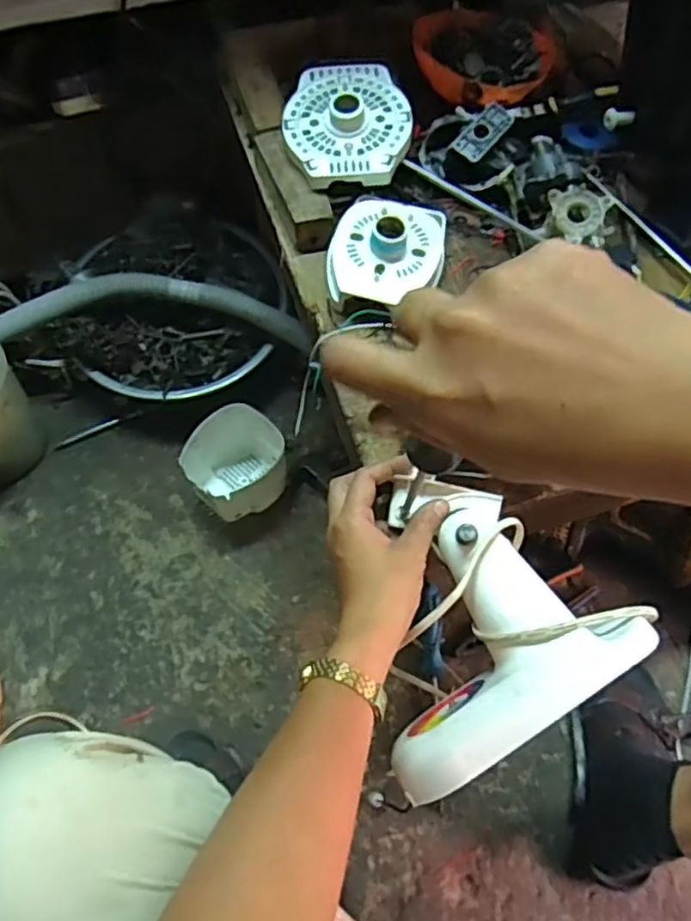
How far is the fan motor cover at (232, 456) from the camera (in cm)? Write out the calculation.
Edge pixels: (203, 421), (276, 501)
Physical span ≈ 13.7 cm
Apparent span = √((276 - 203)² + (501 - 421)²) = 108 px
Focal length ≈ 680 px
Distance = focal length · physical span / apparent span = 680 · 13.7 / 108 = 86.3 cm
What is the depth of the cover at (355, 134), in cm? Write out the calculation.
Edge pixels: (280, 126), (413, 126)
Physical span ≈ 12.6 cm
Apparent span = 413 - 280 = 133 px
Distance = focal length · physical span / apparent span = 680 · 12.6 / 133 = 64.4 cm
